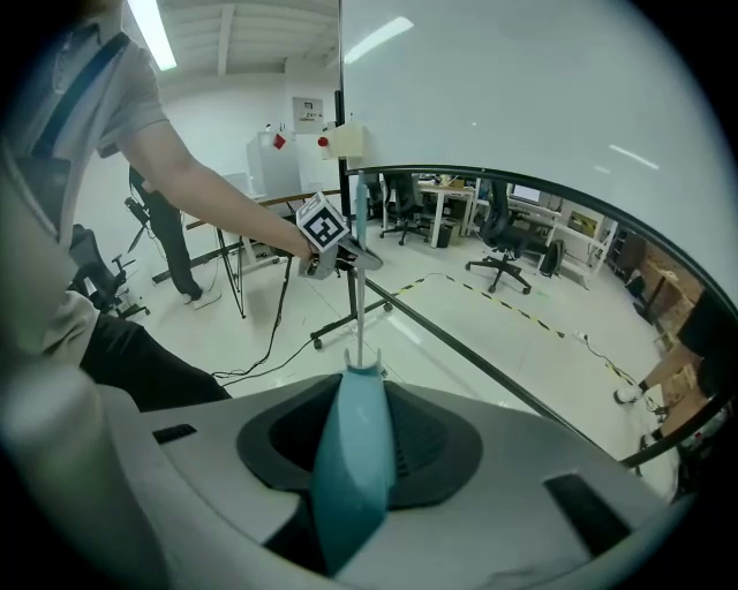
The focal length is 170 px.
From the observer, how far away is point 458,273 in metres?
1.529

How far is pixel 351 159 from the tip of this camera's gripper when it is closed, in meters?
0.655

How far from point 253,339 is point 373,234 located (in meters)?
2.086

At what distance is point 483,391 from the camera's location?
2.190 feet

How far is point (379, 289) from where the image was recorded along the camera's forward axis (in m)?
0.698

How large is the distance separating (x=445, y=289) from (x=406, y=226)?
4.080ft

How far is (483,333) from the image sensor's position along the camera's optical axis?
0.945 metres

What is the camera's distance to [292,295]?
1348mm

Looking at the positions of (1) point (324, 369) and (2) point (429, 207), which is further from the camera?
(2) point (429, 207)

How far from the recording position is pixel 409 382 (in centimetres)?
75.9

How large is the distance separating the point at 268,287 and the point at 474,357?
158.6 cm

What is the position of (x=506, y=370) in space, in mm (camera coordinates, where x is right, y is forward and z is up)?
(761, 728, -405)

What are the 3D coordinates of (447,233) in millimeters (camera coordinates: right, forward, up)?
(1023, 1928, 743)

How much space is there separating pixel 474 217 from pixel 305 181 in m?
2.661

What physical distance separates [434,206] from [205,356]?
10.577ft

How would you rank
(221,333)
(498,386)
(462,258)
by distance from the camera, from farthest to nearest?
(462,258), (221,333), (498,386)

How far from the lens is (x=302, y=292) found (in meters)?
1.383

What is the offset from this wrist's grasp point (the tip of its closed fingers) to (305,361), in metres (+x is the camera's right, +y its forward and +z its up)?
(-0.303, 0.757, -0.301)

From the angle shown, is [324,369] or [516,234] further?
[516,234]

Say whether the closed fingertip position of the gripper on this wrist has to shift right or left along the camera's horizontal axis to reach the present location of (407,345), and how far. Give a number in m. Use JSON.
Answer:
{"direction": "right", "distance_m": 0.252}

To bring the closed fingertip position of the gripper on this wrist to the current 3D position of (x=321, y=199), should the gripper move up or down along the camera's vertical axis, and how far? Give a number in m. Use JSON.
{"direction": "up", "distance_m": 0.209}

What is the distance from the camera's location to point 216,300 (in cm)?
131.8

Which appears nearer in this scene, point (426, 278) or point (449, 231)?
point (426, 278)

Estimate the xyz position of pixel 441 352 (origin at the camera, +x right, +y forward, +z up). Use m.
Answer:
(0.423, 0.879, -0.315)

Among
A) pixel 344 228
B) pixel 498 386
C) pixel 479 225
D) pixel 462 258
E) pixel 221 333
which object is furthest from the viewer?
pixel 479 225

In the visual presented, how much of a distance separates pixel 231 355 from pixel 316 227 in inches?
41.40

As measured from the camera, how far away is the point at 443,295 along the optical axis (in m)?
1.271
